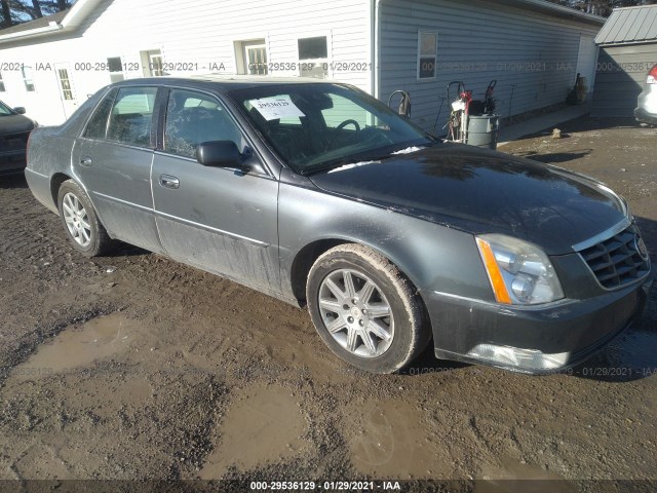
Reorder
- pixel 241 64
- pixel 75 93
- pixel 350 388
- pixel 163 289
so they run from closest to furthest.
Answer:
pixel 350 388 < pixel 163 289 < pixel 241 64 < pixel 75 93

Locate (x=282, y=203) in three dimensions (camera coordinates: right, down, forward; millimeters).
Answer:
(-273, -255, 2867)

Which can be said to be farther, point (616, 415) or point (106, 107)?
point (106, 107)

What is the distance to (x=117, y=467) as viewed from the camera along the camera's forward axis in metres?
2.21

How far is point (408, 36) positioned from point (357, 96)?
652 centimetres

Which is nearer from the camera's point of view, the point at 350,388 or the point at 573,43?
the point at 350,388

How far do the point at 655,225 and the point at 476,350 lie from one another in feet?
12.2

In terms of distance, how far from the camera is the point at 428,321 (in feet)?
8.24

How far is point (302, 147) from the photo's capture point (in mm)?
3115

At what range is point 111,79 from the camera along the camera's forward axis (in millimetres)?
14031

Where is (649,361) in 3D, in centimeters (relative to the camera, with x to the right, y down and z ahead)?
(188, 67, 282)

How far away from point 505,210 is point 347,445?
1.41m

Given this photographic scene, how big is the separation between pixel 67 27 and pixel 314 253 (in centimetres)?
1528

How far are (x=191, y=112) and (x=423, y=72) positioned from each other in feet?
26.4

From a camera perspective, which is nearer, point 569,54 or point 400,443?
point 400,443

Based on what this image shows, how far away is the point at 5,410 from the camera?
262cm

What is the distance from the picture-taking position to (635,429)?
231 cm

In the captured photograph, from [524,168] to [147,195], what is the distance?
8.89ft

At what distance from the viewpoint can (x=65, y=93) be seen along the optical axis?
627 inches

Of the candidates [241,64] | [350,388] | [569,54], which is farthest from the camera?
[569,54]

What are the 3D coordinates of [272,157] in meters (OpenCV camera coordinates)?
(-0.34, -0.55, 2.95)

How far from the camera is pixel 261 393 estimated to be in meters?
2.69

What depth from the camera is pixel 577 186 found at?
2953 mm
